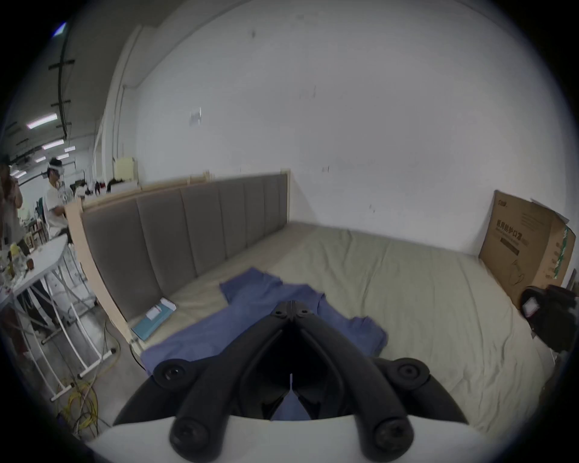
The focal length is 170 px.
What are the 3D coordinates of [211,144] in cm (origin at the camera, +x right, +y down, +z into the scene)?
(-74.0, -83.3, 138.2)

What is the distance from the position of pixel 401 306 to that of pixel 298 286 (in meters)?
0.358

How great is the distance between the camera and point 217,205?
2.031ft

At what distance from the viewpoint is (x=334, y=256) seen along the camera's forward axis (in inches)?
30.35

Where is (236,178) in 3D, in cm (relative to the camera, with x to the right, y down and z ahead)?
(-23.3, -23.6, 70.3)

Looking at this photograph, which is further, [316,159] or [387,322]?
[316,159]

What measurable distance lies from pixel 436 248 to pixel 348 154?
0.838 metres

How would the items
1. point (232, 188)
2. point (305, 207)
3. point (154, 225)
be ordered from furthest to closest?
point (305, 207)
point (232, 188)
point (154, 225)

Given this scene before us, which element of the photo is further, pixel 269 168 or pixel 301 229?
pixel 269 168

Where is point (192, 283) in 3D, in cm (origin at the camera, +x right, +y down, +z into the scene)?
(-35.9, 18.7, 54.9)

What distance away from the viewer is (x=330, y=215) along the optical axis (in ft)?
3.796

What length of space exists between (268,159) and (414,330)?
1.297 metres

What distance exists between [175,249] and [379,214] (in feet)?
3.626

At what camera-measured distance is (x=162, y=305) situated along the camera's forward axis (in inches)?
16.18

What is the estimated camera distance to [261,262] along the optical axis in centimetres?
71.6

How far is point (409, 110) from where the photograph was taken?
69.7cm

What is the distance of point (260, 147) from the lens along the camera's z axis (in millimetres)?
1204

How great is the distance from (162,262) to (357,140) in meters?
1.161

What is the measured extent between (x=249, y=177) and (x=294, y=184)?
0.486m

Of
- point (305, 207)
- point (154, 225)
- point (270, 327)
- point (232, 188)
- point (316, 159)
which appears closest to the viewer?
point (270, 327)

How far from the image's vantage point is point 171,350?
0.283 m

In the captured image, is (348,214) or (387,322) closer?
(387,322)

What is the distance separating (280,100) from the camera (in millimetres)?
1008
